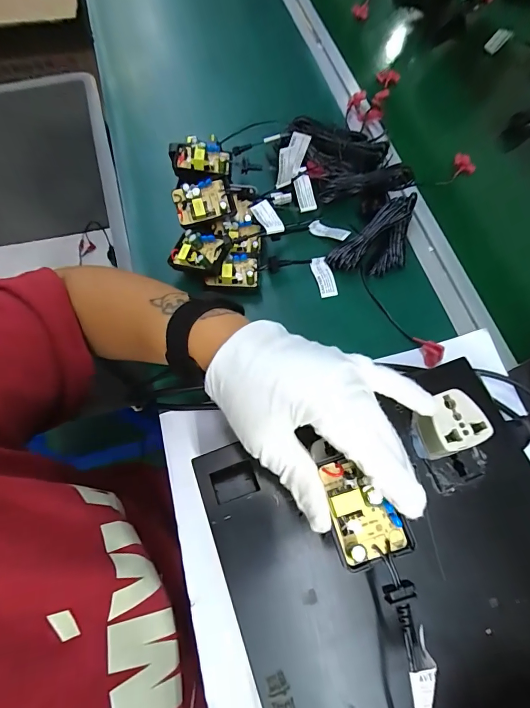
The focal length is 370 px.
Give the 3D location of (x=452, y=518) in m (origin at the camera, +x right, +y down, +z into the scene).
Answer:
(0.253, 0.222, 0.505)

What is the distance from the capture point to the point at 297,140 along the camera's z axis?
1.159 feet

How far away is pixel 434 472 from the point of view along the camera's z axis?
0.260 metres

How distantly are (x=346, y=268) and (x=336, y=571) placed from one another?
0.270 meters

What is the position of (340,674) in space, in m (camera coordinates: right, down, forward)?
(0.045, 0.190, 0.222)

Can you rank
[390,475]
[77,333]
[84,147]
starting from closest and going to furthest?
[390,475], [77,333], [84,147]

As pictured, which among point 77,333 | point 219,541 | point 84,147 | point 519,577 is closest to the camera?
point 219,541

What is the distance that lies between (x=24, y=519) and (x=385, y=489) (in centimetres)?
19.7

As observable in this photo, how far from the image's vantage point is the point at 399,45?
72.2cm

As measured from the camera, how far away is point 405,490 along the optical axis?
0.185 meters

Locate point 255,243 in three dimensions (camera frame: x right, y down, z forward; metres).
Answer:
(-0.010, -0.112, 0.380)

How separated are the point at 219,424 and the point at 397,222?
270mm

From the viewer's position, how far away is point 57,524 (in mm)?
224

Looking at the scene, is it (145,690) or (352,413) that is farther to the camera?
(145,690)

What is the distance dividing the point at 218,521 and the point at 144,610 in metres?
0.077

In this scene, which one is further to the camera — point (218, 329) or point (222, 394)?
point (218, 329)

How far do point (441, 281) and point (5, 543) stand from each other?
435 millimetres

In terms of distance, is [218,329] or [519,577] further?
[519,577]

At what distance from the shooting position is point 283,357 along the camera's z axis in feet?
0.701

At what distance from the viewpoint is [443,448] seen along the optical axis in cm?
23.9

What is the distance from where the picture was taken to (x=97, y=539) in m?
0.244

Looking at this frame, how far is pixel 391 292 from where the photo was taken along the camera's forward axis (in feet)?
1.326

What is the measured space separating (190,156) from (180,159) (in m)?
0.013
